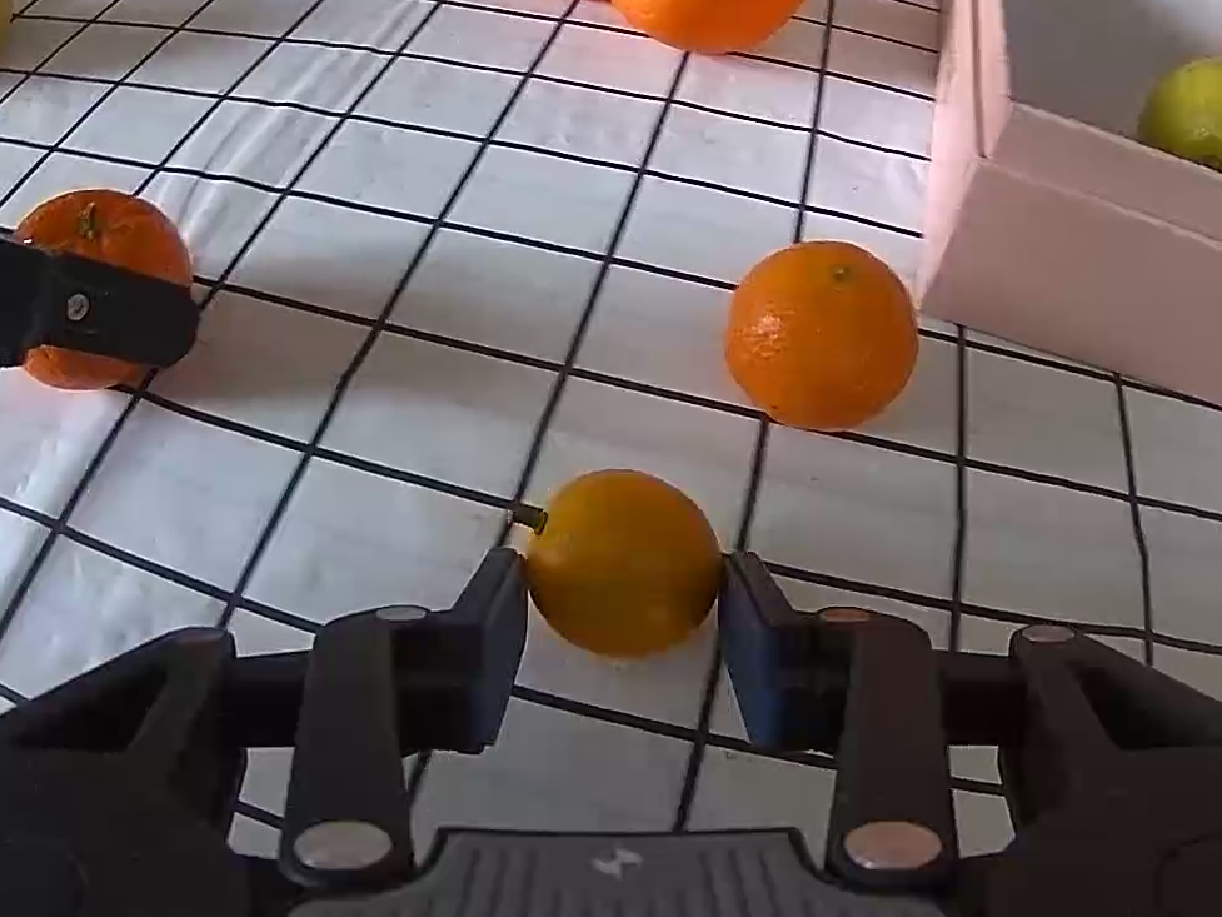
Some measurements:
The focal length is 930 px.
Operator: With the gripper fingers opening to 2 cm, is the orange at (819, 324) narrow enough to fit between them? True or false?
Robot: False.
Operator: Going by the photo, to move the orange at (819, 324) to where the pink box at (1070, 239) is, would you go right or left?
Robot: Right.
